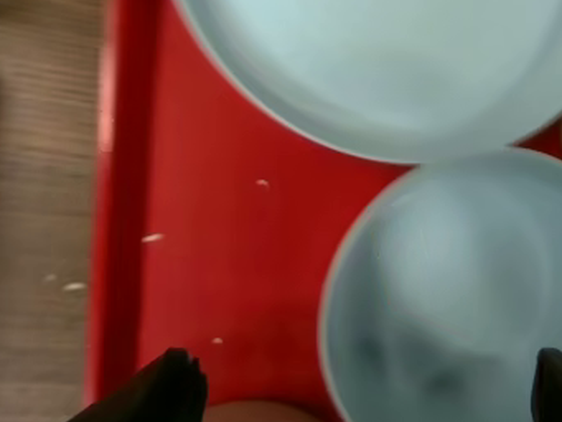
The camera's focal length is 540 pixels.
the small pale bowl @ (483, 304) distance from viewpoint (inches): 8.7
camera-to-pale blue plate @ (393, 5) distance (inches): 8.0
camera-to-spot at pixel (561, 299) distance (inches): 8.3
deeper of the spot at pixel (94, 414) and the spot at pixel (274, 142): spot at pixel (274, 142)
